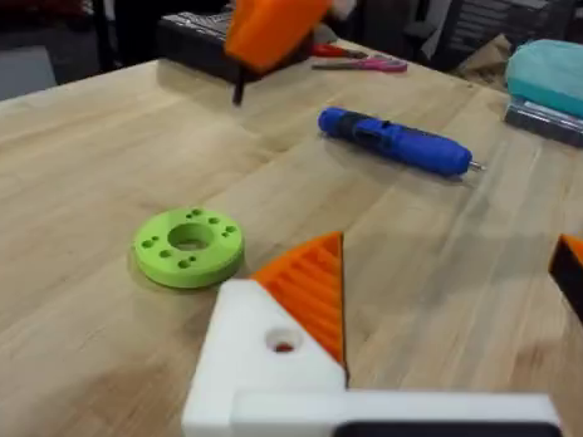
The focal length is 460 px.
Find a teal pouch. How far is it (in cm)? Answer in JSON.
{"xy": [568, 75], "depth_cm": 75.8}
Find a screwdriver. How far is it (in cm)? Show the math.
Position in the image: (417, 148)
Opposite edges: (320, 118), (485, 169)
Apparent size = sqrt((485 - 320)^2 + (169 - 118)^2) = 173 px
Physical size: about 23.3 cm
Distance = focal length * physical size / apparent size = 460 * 23.3 / 173 = 62.0 cm
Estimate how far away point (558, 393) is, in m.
0.349
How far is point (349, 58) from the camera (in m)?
0.903
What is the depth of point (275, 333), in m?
0.144
